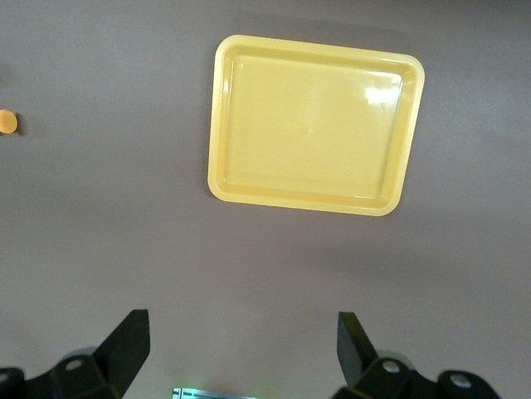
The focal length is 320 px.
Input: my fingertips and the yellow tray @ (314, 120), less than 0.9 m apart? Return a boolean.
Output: true
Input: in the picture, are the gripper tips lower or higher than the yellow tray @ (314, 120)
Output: lower
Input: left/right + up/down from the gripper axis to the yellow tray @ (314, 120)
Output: right by 0.094 m, up by 0.150 m
